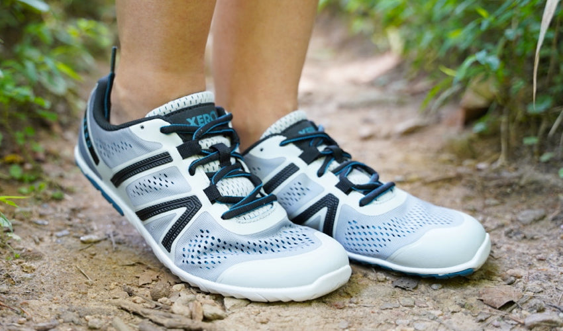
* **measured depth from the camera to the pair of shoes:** 53.5 centimetres
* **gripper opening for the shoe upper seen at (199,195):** 10.3 centimetres
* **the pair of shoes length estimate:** 31.2 centimetres
